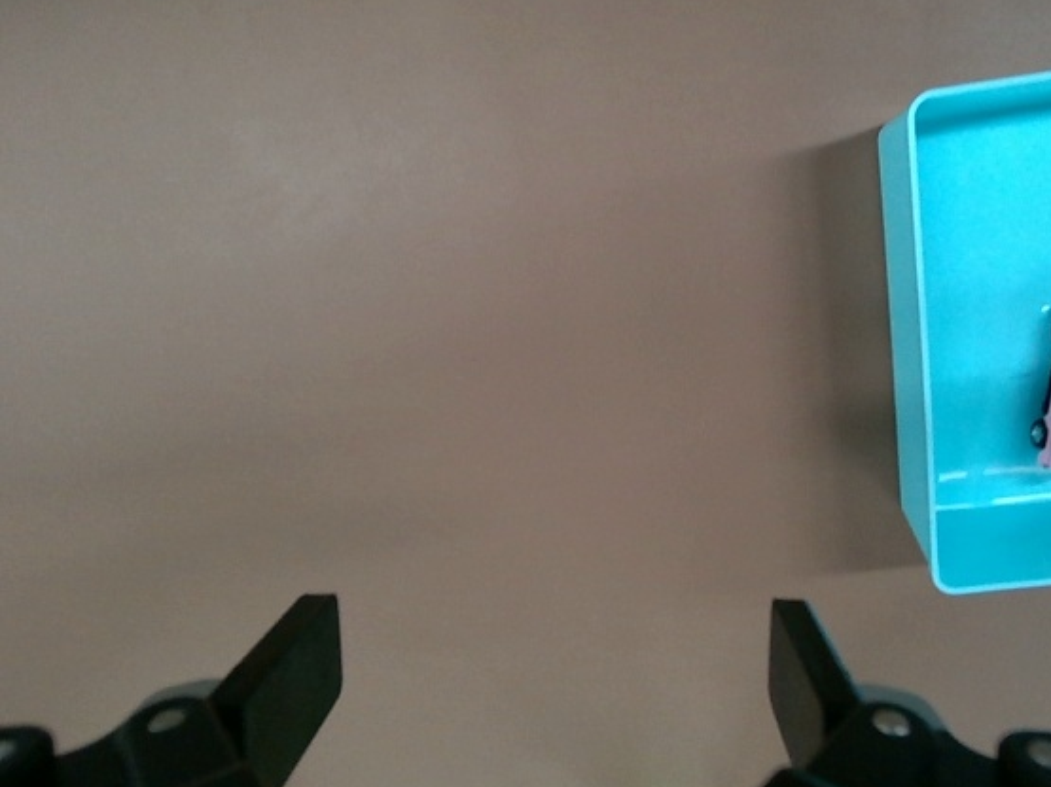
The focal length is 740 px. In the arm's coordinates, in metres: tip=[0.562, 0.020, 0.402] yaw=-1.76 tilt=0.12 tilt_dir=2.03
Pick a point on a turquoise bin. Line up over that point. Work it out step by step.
Turquoise bin: at (906, 328)
Spot straight below the gripper: (641, 328)
Offset right in the picture ≈ 0.180 m
Offset up in the picture ≈ 0.009 m
Picture right, in the arm's axes = (cos(yaw), sin(yaw)) = (cos(-1.76), sin(-1.76)) = (-0.188, -0.982)
Picture up, in the arm's axes = (-sin(yaw), cos(yaw)) = (0.982, -0.188)
Move = offset right * picture right + offset up * picture up = 0.180 * (-0.188, -0.982) + 0.009 * (0.982, -0.188) = (-0.025, -0.178) m
Target = tip + move = (0.562, 0.020) + (-0.025, -0.178) = (0.537, -0.158) m
Distance to move = sqrt((-0.025)^2 + (-0.178)^2) = 0.180 m
Lined up before moving (within 0.02 m)? 0.180 >= 0.02, so no
